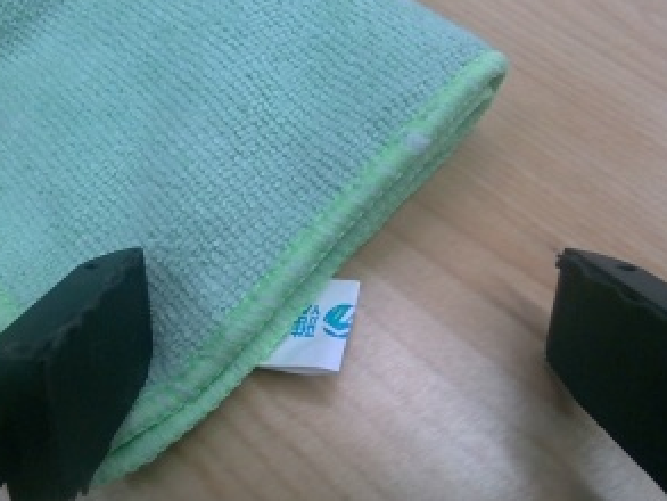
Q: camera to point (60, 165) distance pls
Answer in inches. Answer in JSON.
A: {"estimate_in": 3.9}
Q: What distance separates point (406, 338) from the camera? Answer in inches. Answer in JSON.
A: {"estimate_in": 4.1}
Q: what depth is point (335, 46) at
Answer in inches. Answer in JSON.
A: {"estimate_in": 3.9}
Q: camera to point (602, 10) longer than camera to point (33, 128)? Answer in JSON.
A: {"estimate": true}
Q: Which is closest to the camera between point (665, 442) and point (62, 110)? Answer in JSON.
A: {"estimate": "point (665, 442)"}
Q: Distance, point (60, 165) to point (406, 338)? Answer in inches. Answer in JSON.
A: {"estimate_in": 3.2}
